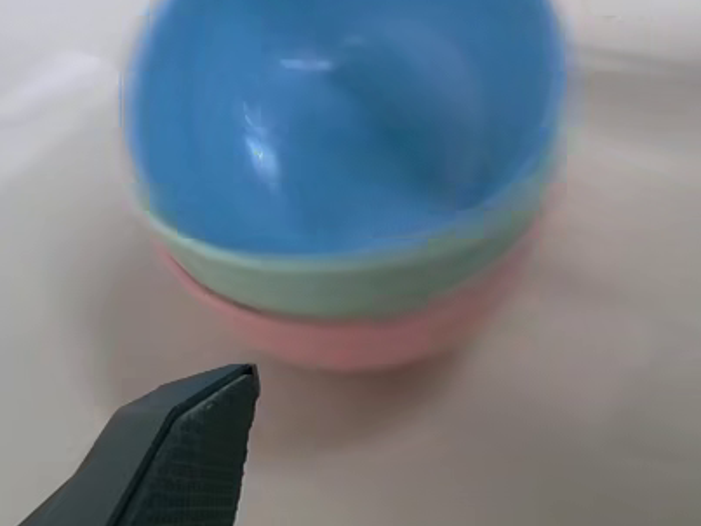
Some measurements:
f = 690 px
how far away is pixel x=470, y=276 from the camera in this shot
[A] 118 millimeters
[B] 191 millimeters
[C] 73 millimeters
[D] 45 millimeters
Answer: B
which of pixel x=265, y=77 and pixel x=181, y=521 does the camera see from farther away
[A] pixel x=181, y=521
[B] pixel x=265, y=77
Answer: B
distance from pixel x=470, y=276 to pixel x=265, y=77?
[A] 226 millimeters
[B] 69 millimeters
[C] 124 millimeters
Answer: C
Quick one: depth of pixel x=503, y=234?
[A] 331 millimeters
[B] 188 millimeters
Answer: B
